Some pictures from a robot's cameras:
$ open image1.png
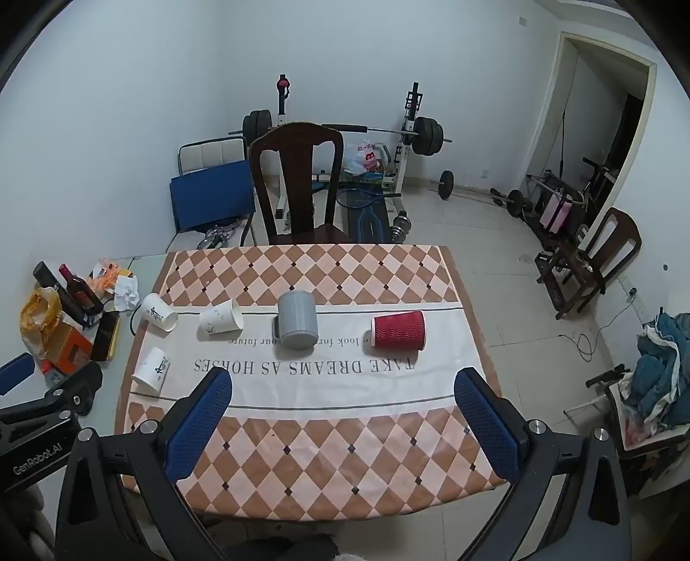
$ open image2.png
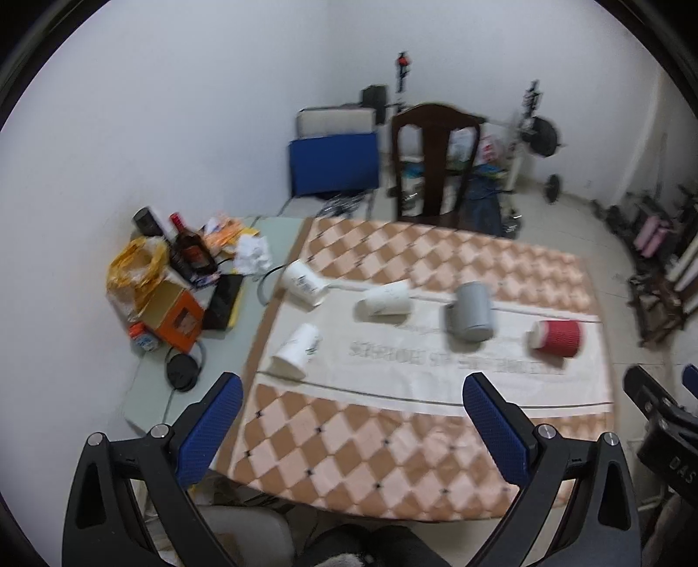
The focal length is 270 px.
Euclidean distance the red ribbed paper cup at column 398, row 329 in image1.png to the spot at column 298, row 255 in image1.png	0.363 metres
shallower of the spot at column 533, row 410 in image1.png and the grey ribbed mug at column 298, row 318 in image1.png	the grey ribbed mug at column 298, row 318 in image1.png
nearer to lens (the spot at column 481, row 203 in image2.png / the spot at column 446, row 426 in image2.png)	the spot at column 446, row 426 in image2.png
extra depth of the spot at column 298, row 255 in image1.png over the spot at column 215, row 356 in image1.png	0.203 metres
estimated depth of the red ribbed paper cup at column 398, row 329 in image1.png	0.529 metres
